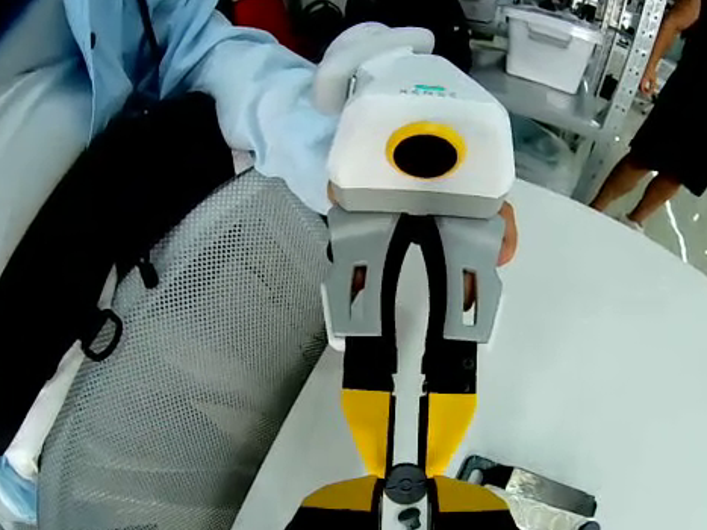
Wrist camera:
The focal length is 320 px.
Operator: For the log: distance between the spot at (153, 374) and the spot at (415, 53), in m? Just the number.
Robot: 0.288
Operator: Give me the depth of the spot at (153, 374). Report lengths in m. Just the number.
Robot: 0.226
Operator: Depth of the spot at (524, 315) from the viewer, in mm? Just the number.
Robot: 286
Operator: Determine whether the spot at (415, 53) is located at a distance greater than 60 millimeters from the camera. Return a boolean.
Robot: True
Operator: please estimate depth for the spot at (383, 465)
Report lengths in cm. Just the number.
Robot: 11.3
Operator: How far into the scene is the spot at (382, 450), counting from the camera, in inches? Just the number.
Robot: 4.5
